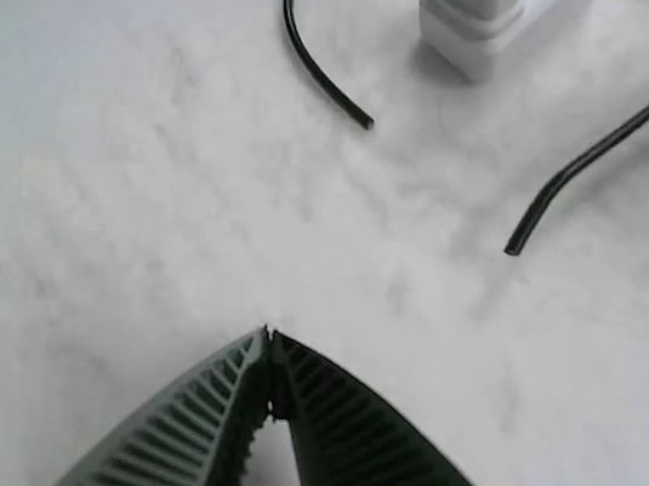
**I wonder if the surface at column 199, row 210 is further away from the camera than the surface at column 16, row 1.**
no

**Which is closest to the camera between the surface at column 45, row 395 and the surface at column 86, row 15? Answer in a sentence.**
From the camera's viewpoint, the closer of the surface at column 45, row 395 and the surface at column 86, row 15 is the surface at column 45, row 395.

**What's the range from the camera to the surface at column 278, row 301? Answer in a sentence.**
From the lens, the surface at column 278, row 301 is about 159 mm away.

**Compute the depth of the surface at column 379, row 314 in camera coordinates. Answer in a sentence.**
The surface at column 379, row 314 appears at a camera distance of 151 mm.

